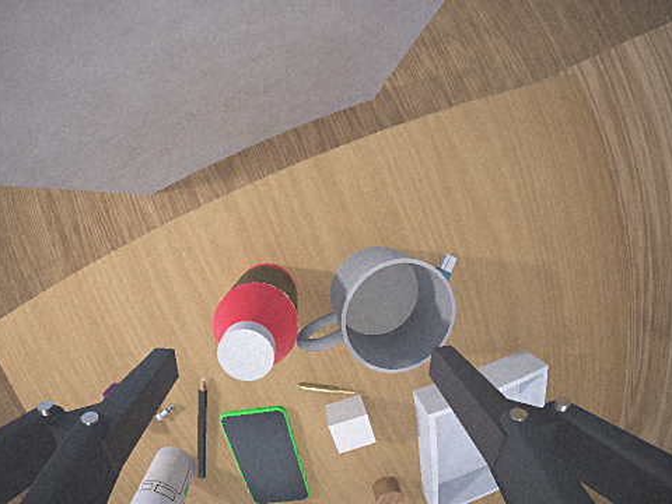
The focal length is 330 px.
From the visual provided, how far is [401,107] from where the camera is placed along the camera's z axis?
3.691 ft

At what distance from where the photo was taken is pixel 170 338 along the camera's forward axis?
289mm

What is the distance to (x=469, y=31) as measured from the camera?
3.668 feet

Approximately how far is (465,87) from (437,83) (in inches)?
4.92

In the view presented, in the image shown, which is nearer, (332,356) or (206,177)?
(332,356)

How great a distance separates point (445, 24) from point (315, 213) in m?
1.310

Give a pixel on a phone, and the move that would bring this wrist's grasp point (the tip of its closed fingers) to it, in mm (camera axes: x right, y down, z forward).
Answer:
[266, 454], offset (-61, 181, 203)

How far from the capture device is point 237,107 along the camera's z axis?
0.673 metres

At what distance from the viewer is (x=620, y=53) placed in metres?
0.227

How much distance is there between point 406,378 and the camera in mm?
323

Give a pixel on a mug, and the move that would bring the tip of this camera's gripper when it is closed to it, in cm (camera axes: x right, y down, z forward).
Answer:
(385, 311), offset (5.7, 1.7, 20.2)

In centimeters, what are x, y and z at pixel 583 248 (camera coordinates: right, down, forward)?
(30.9, -0.4, 33.5)

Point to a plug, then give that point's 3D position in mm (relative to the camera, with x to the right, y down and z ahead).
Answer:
[322, 388], at (-11, 133, 305)

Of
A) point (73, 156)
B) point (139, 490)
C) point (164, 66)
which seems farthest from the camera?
point (73, 156)

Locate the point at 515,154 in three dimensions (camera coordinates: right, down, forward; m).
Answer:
(0.193, -0.102, 0.309)

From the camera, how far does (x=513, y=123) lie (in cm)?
30.5

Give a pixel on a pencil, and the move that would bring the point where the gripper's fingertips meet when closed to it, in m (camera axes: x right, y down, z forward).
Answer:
[202, 429], offset (-0.127, 0.149, 0.190)

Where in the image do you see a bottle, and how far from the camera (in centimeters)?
(252, 314), 18.0 centimeters

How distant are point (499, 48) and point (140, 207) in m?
1.608

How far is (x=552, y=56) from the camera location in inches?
46.30

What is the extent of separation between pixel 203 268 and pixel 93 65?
29.7 cm

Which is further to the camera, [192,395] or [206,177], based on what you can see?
[206,177]

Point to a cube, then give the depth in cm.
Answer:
[349, 423], 28.1 cm
